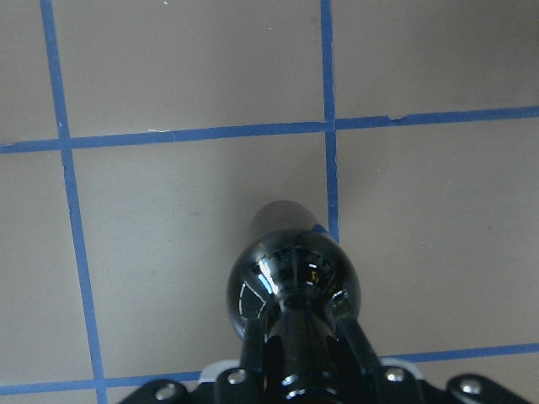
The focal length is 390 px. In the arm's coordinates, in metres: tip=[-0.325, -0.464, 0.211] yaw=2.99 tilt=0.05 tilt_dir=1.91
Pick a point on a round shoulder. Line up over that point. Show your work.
Round shoulder: at (290, 279)
Going straight down, the gripper lands at: (279, 229)
Offset right in the image ≈ -0.003 m
Offset up in the image ≈ 0.017 m, ignoring height (the point only appears below the landing spot because of the viewpoint)
Image right, in the arm's axes = (cos(yaw), sin(yaw)) = (cos(2.99), sin(2.99)) = (-0.989, 0.151)
Image up, in the arm's axes = (-sin(yaw), cos(yaw)) = (-0.151, -0.989)
Move = offset right × image right + offset up × image up = -0.003 × (-0.989, 0.151) + 0.017 × (-0.151, -0.989) = (0.000, -0.017) m
Target = tip + move = (-0.325, -0.464) + (0.000, -0.017) = (-0.325, -0.481) m
Length of the move = √(0.000² + (-0.017)²) = 0.017 m
Lined up to begin with (within 0.02 m)? 0.017 < 0.02, so yes
